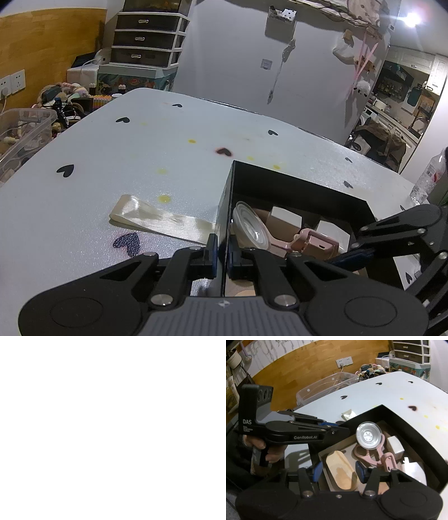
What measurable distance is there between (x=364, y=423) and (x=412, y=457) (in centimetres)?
11.7

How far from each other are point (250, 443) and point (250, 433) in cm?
3.5

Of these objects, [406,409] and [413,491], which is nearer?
[413,491]

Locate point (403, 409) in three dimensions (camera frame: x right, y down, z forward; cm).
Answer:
(19.9, -6.5, 26.9)

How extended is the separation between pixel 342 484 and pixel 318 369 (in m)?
1.005

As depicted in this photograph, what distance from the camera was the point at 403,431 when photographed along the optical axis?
0.565 ft

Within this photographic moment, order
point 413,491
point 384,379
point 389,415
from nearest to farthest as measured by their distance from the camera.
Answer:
point 413,491, point 389,415, point 384,379

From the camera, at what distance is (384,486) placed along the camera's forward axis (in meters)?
0.132

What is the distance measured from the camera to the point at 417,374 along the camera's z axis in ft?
1.968

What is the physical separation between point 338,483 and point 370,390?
363 mm

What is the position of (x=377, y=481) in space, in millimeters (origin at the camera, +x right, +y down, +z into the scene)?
(30, 37, 67)

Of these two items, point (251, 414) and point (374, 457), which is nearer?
point (251, 414)

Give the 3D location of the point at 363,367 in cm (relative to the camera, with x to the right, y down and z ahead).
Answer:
(24.2, -58.6, 84.7)

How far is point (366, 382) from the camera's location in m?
0.459

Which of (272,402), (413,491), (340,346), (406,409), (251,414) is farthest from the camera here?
(272,402)

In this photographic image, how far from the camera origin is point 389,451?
184mm

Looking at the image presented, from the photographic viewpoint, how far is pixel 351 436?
228 mm

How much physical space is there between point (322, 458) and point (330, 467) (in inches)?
1.71

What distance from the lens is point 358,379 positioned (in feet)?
2.658

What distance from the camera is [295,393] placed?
95.3 cm

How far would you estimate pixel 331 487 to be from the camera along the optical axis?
0.178 meters

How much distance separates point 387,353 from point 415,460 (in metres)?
1.284

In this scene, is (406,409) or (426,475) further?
(406,409)
